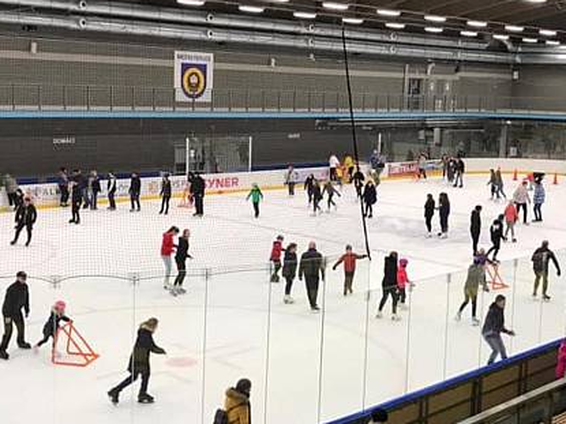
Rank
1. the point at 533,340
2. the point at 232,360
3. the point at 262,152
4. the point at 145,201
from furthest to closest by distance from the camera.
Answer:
the point at 262,152
the point at 145,201
the point at 533,340
the point at 232,360

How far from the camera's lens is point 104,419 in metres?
10.4

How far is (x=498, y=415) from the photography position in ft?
24.8

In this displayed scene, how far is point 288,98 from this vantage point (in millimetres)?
37948

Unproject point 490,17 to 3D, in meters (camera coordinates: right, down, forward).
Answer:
(8.39, -7.89, 36.10)

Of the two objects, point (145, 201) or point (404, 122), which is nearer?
point (145, 201)

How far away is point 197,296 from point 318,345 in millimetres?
1733

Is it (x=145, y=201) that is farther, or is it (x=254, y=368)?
(x=145, y=201)

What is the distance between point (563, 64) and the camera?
4752 cm

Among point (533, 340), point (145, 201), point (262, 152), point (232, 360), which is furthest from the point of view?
point (262, 152)

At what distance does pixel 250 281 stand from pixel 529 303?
4407 mm

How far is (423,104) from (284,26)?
1218 cm

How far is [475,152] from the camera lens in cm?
4689

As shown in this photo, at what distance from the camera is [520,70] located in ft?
166

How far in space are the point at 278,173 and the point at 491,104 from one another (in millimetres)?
19411

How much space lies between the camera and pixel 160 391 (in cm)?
1098

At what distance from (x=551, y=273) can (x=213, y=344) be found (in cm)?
576

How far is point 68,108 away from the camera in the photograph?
30.0 m

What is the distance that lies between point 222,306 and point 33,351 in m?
2.70

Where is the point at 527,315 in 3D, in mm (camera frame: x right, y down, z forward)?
(3637, 1544, 13220)

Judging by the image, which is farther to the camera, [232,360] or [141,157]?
[141,157]

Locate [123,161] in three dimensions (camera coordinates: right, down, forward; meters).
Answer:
(-5.62, -1.78, 31.89)

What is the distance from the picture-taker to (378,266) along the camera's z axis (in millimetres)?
18694
